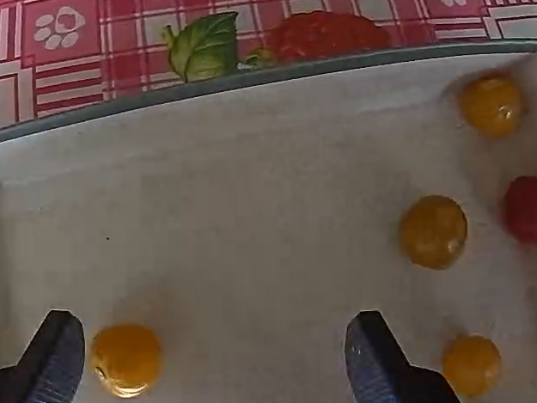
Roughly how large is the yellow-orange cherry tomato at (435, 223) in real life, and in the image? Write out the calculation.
Real size ≈ 2.3 cm
Endpoints: (421, 266), (445, 196)
Size in the image = sqrt((445 - 421)^2 + (266 - 196)^2) = 74 px
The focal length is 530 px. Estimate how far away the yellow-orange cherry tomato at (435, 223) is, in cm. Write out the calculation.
Depth = focal length * real size / size in the image = 530 * 2.3 / 74 = 16.5 cm
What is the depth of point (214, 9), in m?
0.188
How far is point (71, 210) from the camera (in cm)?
16.8
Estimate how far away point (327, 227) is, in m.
0.168
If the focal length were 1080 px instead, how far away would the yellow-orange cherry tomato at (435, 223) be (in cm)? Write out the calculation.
Depth = focal length * real size / size in the image = 1080 * 2.3 / 74 = 33.6 cm
